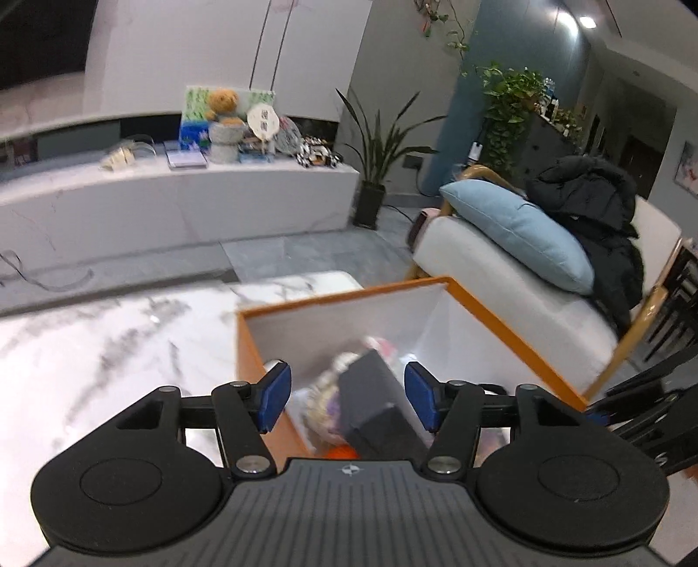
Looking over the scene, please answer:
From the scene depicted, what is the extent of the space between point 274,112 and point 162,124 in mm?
474

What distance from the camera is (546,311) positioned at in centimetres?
62.0

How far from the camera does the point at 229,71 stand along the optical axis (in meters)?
1.019

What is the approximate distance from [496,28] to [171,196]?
204.3cm

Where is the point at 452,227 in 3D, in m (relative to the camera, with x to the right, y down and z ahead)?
(0.288, -0.151, 0.838)

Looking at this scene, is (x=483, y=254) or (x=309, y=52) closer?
(x=483, y=254)

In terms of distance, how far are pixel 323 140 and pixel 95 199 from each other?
1051mm

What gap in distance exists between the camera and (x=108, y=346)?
24.7 cm

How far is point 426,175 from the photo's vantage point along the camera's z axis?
6.401 feet

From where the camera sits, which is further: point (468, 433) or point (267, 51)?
point (267, 51)

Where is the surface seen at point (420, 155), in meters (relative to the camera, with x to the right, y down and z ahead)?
(0.472, -0.803, 1.893)

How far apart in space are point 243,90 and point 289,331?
124.4 centimetres

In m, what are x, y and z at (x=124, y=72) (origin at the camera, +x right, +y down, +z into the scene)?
(-0.793, -0.761, 0.772)

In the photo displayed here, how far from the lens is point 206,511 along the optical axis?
0.042 meters

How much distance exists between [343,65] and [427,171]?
3.001ft

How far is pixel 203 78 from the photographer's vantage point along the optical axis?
0.980 meters

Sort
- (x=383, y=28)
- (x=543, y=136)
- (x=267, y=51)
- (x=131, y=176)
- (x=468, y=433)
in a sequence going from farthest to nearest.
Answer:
(x=543, y=136) → (x=383, y=28) → (x=267, y=51) → (x=131, y=176) → (x=468, y=433)

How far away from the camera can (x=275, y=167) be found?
1197 millimetres

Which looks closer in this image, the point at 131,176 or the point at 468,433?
the point at 468,433

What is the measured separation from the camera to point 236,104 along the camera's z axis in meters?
1.078

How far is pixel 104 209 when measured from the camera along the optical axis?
84.2 centimetres

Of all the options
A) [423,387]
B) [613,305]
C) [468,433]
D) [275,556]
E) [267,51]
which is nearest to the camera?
[275,556]

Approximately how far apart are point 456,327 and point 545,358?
0.492 m
